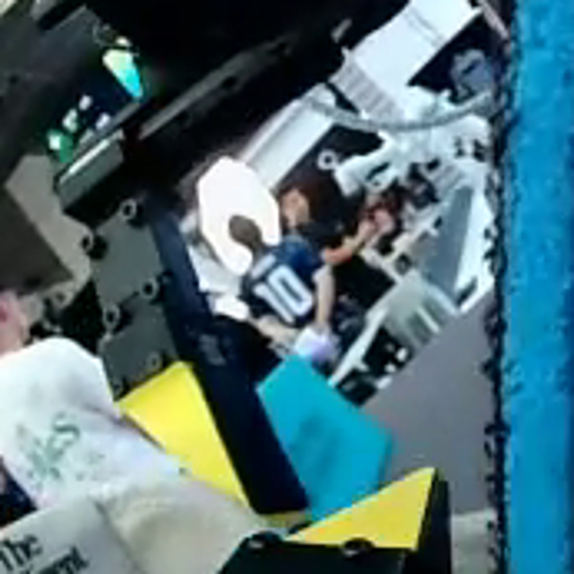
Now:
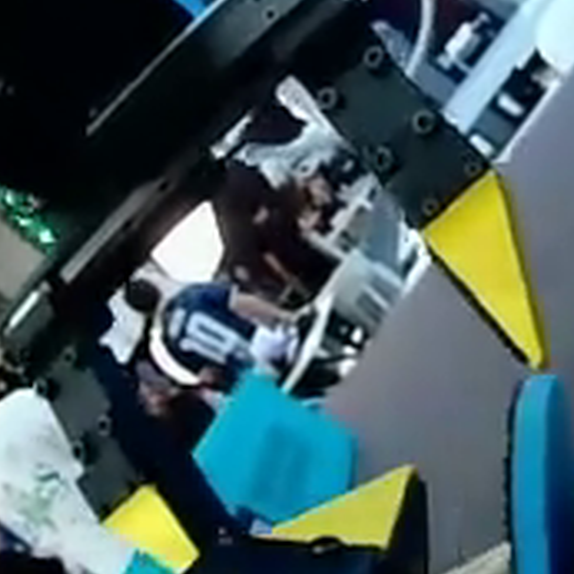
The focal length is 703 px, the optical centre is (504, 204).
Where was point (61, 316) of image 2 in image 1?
[130, 167]
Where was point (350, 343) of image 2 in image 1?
[393, 360]
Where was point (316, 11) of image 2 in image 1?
out of view
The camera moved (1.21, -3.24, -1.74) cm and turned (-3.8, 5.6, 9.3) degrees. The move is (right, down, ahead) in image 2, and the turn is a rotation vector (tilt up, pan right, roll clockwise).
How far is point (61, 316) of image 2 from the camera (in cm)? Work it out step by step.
In image 1: (130, 167)
Lens distortion: too large to triangulate
Depth ≈ 15.6 cm
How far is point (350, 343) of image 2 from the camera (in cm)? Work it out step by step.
In image 1: (393, 360)
Lens distortion: small
Without the rotation = (393, 360) rotated by (3.8, -5.6, -9.3) degrees = (347, 336)
Shift in y = 336 - 343 = -7 px, too small to triangulate
Depth ≈ 239.9 cm
